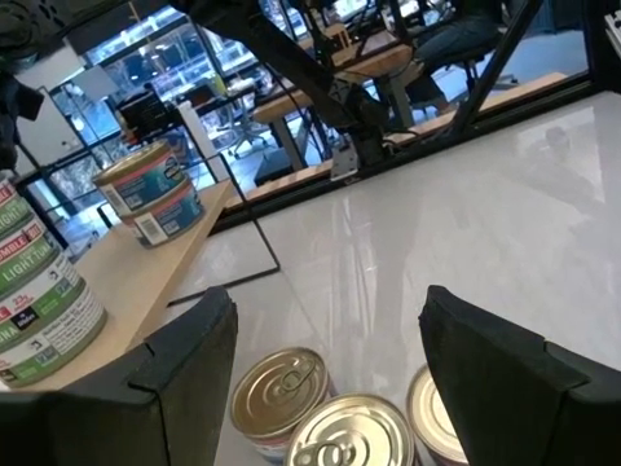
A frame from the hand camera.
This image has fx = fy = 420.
**Question:** If this photo were printed mirror-reversed across a two-page spread, which page would the blue-labelled tin located at 136,181 be on, left or right?
**Answer:** right

**Question:** From the middle of the image, which direction, left or right, should a sideways sweep go so that it meets the blue-labelled tin located at 136,181 on its way to the border?
**Answer:** left

**Question:** Should a rope on the gold-lidded tin located at 430,420 be pulled rightwards to centre it in the frame?
**Answer:** no

